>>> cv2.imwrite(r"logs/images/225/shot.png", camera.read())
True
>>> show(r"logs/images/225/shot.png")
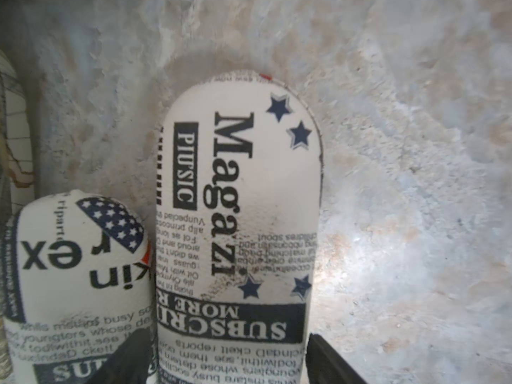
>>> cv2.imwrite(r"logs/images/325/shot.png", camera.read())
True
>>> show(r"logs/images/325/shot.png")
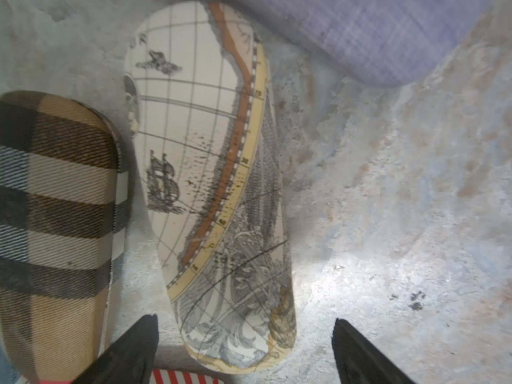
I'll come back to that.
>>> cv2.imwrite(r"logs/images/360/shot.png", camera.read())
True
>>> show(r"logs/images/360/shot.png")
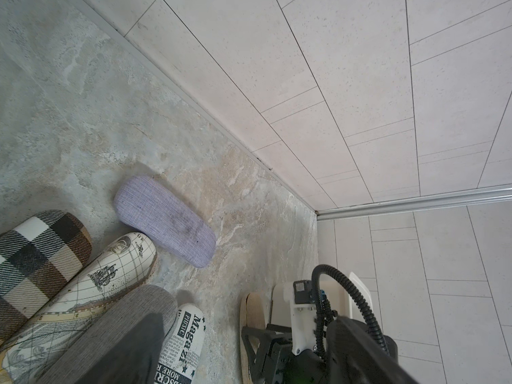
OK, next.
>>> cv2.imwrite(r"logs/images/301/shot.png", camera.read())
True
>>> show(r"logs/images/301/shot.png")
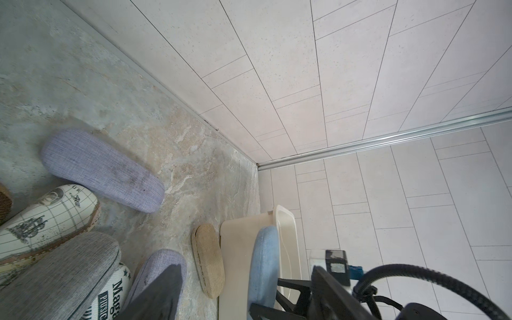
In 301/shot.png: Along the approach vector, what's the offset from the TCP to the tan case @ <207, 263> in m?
Close to 0.192 m.
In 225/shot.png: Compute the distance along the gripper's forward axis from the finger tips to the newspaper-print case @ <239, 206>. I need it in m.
About 0.006 m along the axis.
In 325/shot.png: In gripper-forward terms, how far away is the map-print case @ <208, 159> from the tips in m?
About 0.014 m.
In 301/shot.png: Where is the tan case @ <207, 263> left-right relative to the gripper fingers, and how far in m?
Just about 0.087 m left.
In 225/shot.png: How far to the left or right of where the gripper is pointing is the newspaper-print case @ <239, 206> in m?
0.003 m right, approximately.
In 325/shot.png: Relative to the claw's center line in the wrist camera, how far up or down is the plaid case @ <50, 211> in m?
Estimate: 0.039 m up.
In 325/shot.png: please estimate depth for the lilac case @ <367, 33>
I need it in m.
0.081 m from the camera.
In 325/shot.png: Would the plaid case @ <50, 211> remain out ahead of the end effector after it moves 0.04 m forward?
Nope
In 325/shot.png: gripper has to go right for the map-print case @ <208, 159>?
Nope
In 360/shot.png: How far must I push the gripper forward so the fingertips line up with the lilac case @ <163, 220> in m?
0.172 m or so.
